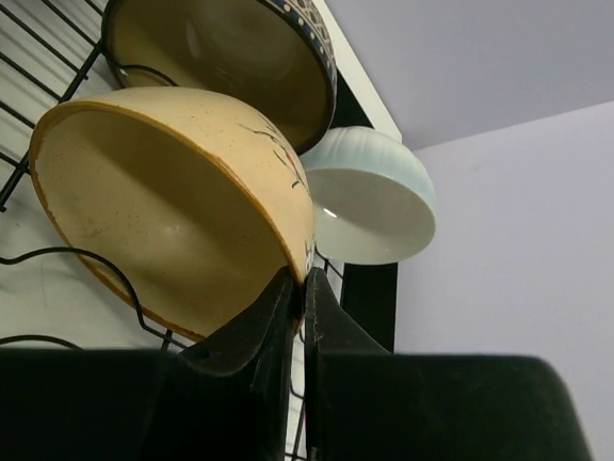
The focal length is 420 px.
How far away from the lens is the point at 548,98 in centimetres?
54.2

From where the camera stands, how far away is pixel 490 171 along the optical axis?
0.581 m

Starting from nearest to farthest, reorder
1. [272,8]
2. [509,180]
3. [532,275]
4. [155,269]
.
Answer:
[272,8] → [155,269] → [532,275] → [509,180]

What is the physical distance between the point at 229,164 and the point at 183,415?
0.092 meters

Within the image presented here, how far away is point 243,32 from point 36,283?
14.8 cm

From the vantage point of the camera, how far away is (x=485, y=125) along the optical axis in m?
0.601

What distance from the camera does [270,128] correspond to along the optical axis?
0.508 ft

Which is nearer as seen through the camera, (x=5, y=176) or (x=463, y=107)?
(x=5, y=176)

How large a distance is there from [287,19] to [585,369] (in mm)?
447

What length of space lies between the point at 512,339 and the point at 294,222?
42.5 centimetres

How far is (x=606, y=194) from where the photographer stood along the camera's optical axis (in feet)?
1.584

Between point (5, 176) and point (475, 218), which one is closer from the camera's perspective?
point (5, 176)

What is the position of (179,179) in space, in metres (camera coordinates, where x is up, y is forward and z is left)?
(0.021, 0.178, 0.054)

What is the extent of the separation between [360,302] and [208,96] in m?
0.242

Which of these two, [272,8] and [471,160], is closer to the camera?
[272,8]

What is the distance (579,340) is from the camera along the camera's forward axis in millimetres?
431

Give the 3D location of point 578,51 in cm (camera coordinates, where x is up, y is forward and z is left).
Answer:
(20.9, 47.6, -31.7)

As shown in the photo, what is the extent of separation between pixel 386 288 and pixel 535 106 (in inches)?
15.46

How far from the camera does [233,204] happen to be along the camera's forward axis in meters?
0.175

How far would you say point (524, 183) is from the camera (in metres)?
0.546

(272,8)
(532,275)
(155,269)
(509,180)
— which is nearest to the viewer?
(272,8)

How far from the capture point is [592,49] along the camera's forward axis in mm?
471

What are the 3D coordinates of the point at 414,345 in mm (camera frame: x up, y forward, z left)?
(-144, 525, -135)
